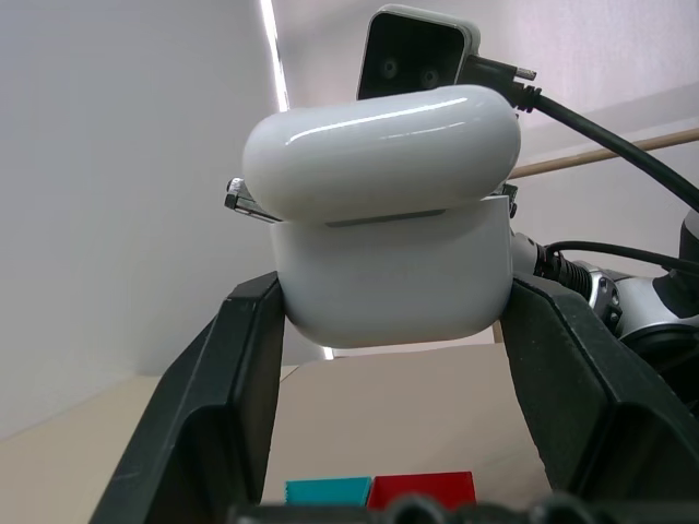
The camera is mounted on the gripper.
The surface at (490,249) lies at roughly 8.5cm from the camera.
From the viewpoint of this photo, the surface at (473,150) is 7.1cm away.
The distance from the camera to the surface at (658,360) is 25.4cm.
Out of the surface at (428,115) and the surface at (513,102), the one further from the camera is the surface at (513,102).
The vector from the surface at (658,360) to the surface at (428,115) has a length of 26.4cm.
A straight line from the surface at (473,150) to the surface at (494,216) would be 1.7cm long.
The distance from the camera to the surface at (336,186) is 7.3cm.
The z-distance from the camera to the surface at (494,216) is 8.4cm.
